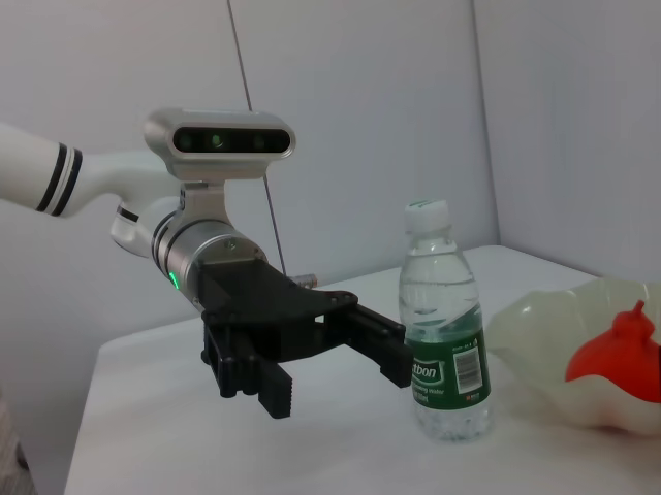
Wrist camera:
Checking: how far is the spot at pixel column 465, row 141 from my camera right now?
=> 0.950 metres
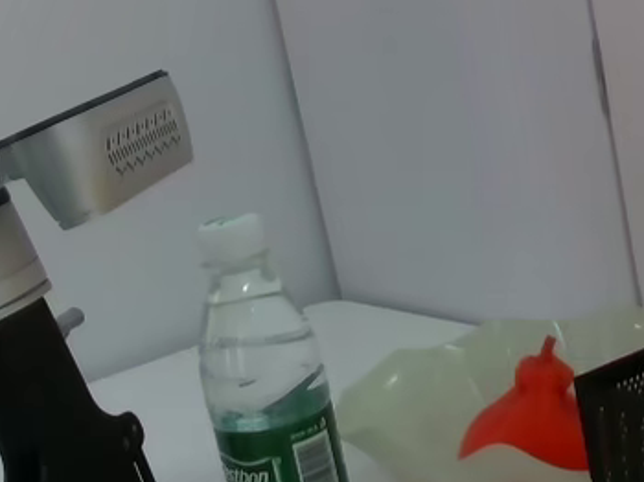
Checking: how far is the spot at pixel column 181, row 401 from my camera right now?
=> 0.859 metres
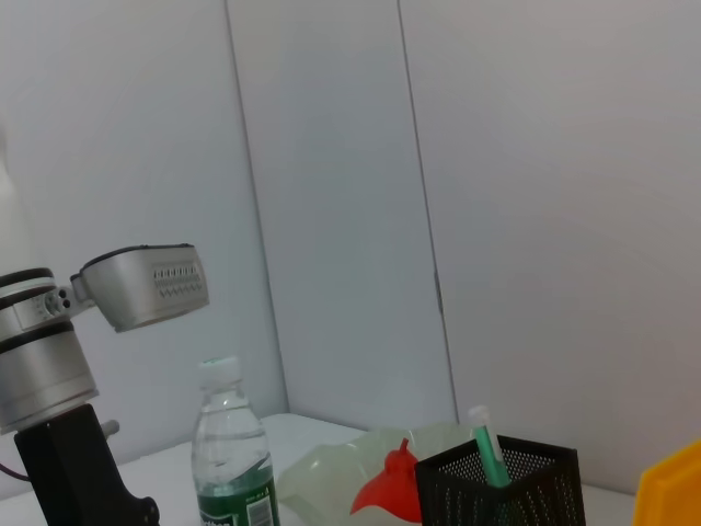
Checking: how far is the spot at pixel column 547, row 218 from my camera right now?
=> 0.607 metres
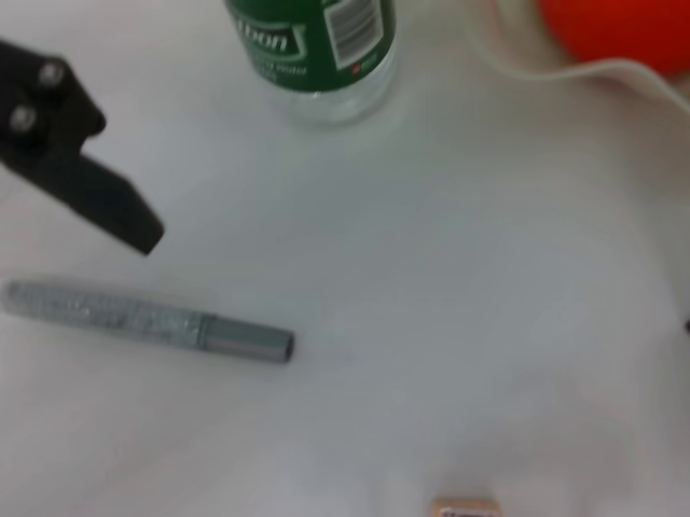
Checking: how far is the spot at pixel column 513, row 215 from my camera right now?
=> 0.248 metres
